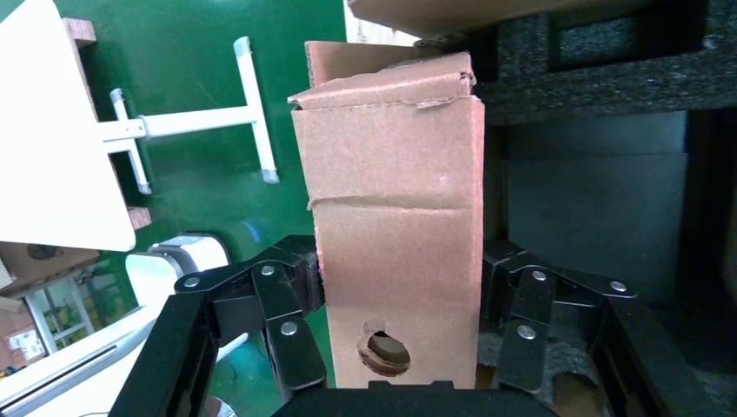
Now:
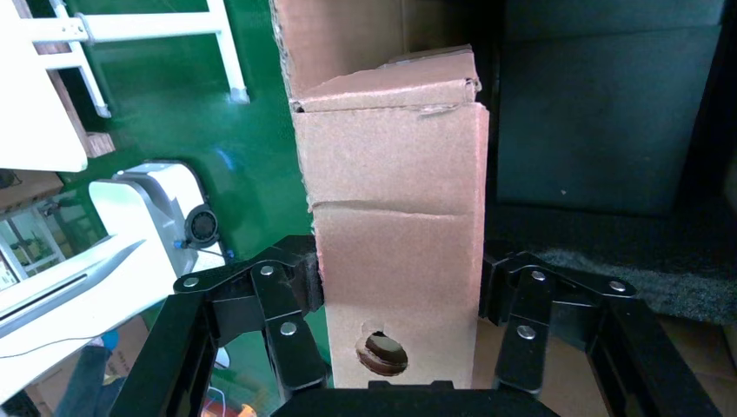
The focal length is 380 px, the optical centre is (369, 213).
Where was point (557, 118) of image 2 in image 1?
[559, 219]
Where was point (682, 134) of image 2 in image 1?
[669, 236]
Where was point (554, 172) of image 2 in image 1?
[561, 265]
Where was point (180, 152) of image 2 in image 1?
[211, 226]
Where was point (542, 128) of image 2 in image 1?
[546, 227]
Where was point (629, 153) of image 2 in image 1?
[626, 250]
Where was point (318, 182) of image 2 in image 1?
moved
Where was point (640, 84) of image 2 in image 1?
[626, 194]
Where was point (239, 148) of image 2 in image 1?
[267, 222]
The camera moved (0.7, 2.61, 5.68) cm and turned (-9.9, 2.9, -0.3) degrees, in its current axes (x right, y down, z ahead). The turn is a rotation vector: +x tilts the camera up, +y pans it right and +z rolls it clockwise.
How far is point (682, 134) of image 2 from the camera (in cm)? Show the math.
Match in image 1: (669, 236)
Lens distortion: small
Without the rotation = (669, 236) rotated by (9.9, -2.9, 0.3) degrees = (640, 172)
Parallax in x = 640 - 682 = -42 px
Pixels from centre = 640 - 369 = 271 px
Depth = (focal length * move right - pixels from centre * move ahead) / parallax = (380 * 0.7 - 271 * 5.68) / (-42) = (266 - 1539.28) / (-42) = -1273.28 / (-42) = 30.3 cm
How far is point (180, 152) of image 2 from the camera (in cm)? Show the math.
Match in image 1: (211, 226)
Lens distortion: small
Without the rotation = (211, 226) rotated by (9.9, -2.9, 0.3) degrees = (186, 159)
Parallax in y = 159 - 152 = 7 px, too small to triangulate
Estimated depth ≈ 177.8 cm
